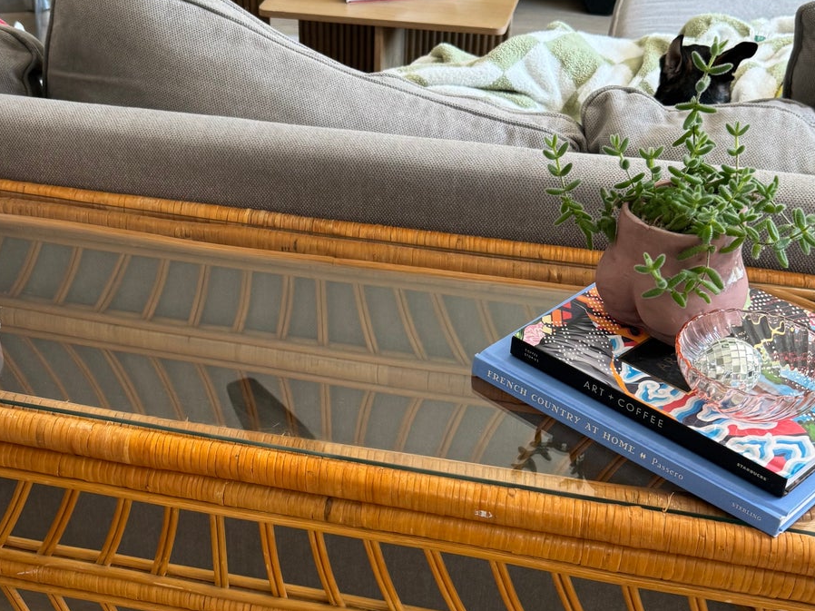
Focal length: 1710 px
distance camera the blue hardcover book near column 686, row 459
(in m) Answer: 1.59
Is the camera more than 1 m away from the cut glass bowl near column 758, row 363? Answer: yes
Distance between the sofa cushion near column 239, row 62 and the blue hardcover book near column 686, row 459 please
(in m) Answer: 0.77
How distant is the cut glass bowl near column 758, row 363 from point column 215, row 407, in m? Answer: 0.53
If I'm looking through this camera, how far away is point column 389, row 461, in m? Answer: 1.61
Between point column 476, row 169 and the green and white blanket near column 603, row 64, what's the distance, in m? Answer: 0.96
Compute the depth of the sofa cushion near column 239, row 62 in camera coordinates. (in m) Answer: 2.03
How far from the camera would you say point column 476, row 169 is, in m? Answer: 1.88
